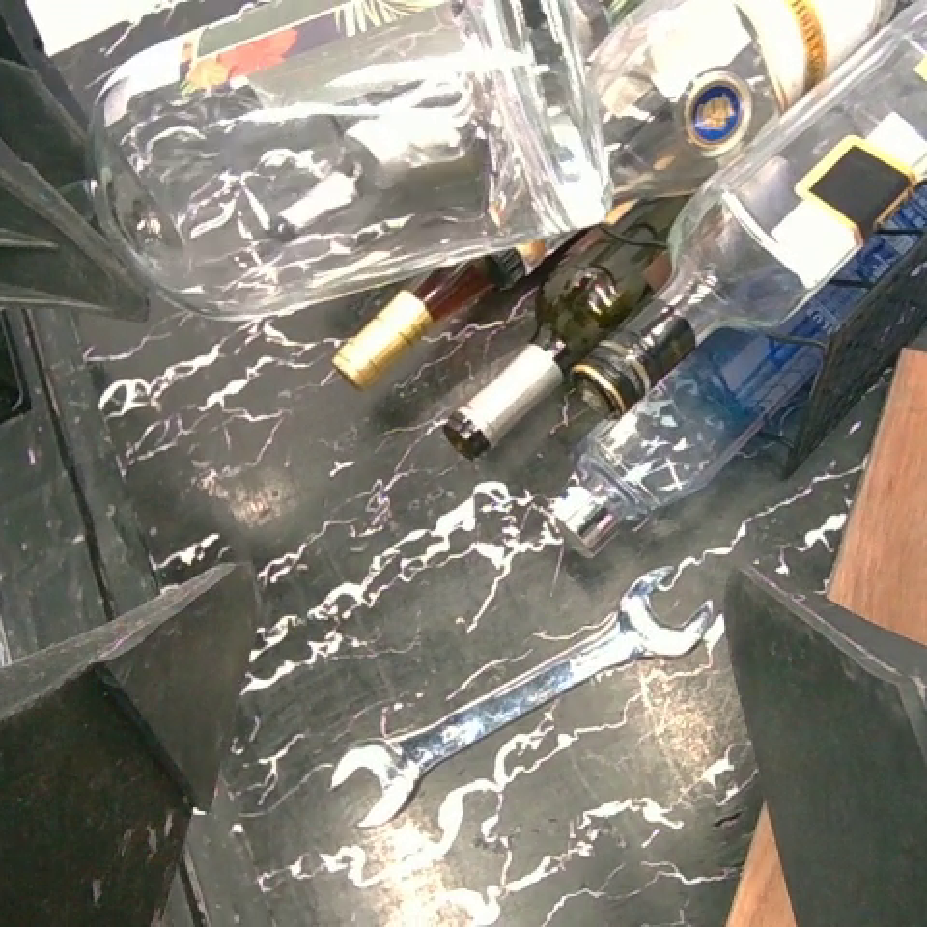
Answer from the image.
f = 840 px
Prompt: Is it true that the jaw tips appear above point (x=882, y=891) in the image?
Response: yes

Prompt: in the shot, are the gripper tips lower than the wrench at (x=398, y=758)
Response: no

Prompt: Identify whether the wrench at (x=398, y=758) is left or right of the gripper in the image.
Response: left

